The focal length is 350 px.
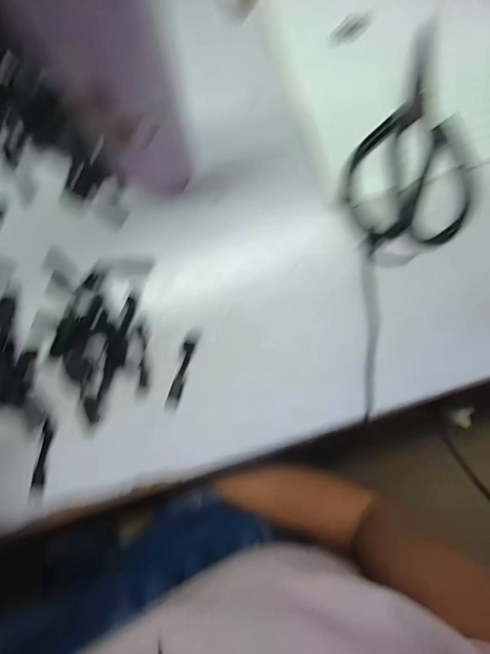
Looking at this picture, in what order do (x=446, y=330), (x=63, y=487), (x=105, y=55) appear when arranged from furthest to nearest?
(x=446, y=330), (x=63, y=487), (x=105, y=55)

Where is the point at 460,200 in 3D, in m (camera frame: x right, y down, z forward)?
(0.172, -0.100, 0.276)

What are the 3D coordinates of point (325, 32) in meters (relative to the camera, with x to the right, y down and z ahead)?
(0.066, -0.243, 0.286)

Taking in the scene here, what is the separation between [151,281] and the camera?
27.3cm

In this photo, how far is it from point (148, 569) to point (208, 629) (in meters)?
0.157

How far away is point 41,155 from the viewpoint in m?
0.277

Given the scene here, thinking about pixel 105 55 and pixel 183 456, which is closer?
pixel 105 55

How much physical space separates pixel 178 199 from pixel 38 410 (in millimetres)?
195

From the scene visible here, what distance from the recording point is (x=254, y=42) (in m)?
0.281

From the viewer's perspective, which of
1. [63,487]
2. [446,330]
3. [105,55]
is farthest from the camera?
[446,330]

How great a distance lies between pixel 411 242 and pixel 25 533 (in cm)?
36.5

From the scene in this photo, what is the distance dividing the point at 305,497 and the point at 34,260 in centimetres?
33.6

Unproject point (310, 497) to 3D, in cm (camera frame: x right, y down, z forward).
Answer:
(6.9, 17.8, 36.2)

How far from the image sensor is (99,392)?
0.863 feet

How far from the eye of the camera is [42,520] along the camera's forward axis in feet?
0.840

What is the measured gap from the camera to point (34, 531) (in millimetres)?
256

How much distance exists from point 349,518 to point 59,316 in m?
0.327

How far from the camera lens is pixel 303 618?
20.0cm

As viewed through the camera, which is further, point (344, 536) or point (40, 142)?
point (344, 536)

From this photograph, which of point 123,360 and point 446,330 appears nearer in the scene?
point 123,360

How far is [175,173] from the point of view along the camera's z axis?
281 mm

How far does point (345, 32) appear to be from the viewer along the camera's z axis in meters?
0.286

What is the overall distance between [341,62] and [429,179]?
12.3 centimetres
